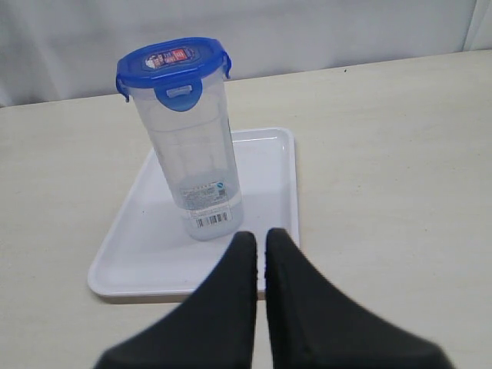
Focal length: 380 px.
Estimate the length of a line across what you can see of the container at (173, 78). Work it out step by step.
True size: about 18.4 cm
Edges: (159, 44), (242, 215)
Size in the image = sqrt((242 - 159)^2 + (215 - 44)^2) = 190 px
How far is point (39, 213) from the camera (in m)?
0.465
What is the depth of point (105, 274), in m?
0.362
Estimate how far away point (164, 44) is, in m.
0.315
